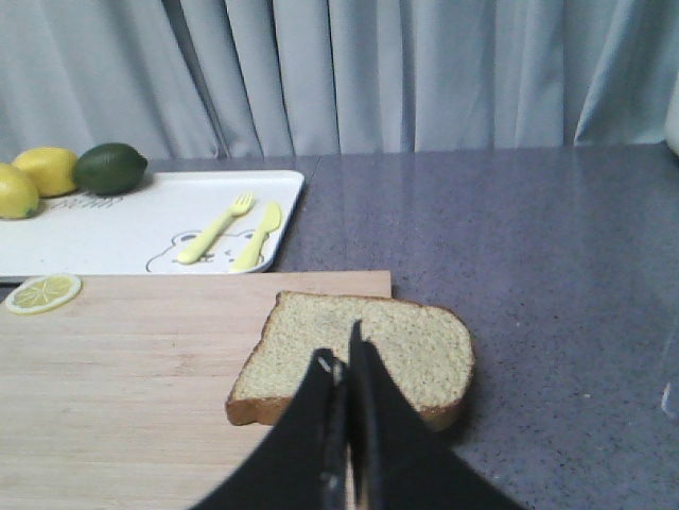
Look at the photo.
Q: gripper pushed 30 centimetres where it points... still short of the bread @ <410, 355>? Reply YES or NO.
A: NO.
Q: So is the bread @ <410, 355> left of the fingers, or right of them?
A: With the gripper as reference, the bread @ <410, 355> sits to the right.
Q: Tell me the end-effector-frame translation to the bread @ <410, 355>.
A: The hand-frame displacement from the fingertips to the bread @ <410, 355> is 4.2 centimetres to the right, 11.2 centimetres down and 18.7 centimetres forward.
